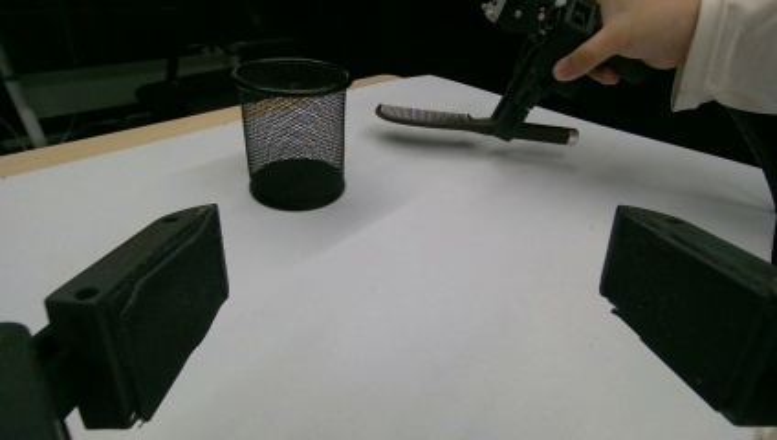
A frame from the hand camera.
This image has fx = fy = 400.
The object referred to as the cup at 297,153 is roughly 12.9 cm long.
Side to side, the width of the cup at 297,153 is about 7.4 cm.
In camera coordinates, the cup at 297,153 has a depth of 29.6 cm.
